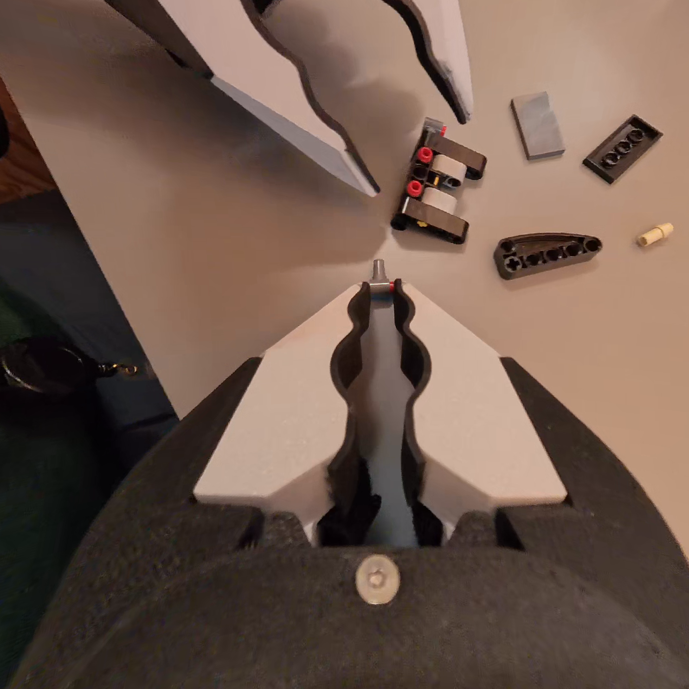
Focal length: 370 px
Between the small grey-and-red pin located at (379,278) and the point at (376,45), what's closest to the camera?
The small grey-and-red pin located at (379,278) is closer to the camera.
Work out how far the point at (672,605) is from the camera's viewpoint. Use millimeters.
Approximately 49 mm.
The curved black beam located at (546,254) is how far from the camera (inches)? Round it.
Around 6 in.
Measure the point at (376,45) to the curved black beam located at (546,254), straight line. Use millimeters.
I'd say 137 mm.
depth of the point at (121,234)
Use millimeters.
183 mm, roughly.
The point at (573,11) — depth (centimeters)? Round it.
Around 16 cm.
